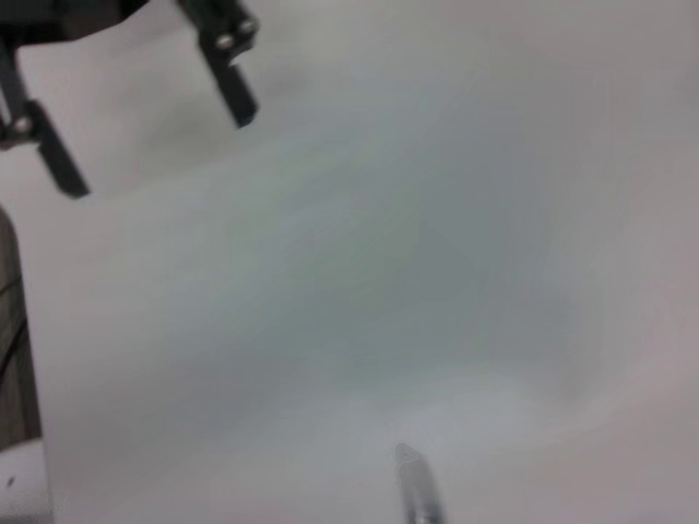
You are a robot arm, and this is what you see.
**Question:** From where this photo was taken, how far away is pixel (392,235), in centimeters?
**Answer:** Depth: 31.0 centimeters.

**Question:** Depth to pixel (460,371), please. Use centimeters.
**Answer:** I'd say 28.6 centimeters.

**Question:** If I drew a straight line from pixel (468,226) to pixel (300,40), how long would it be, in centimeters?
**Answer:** Approximately 13.7 centimeters.

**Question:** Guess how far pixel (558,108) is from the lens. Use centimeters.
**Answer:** Somewhere near 31.8 centimeters.

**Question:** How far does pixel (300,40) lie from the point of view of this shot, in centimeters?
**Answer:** It's roughly 35.2 centimeters from the lens.

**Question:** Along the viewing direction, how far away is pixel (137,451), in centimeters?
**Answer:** Roughly 29.7 centimeters from the viewpoint.

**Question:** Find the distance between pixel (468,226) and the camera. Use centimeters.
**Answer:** Looks like 30.6 centimeters.

